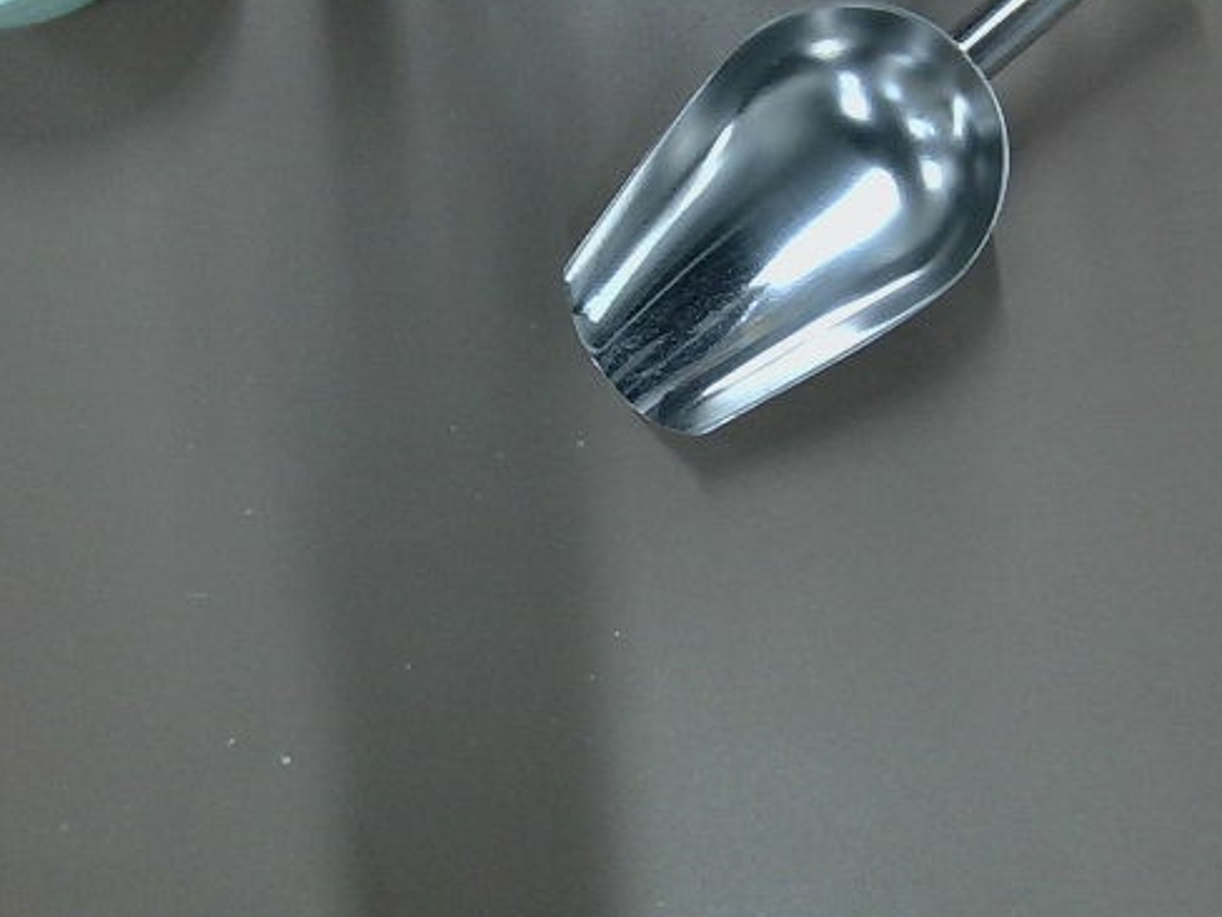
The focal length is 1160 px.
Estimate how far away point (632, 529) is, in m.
0.379
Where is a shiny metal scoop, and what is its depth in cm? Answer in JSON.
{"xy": [825, 186], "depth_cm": 35.3}
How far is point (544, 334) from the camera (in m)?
0.386
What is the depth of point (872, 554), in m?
0.372
